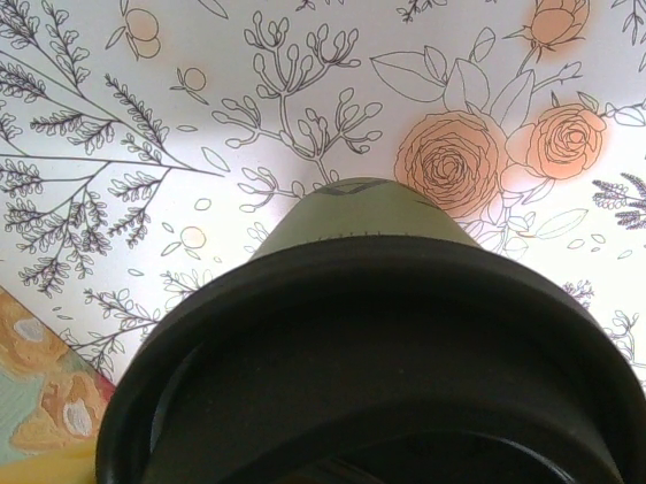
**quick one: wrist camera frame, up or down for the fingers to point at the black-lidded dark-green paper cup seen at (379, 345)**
Up.

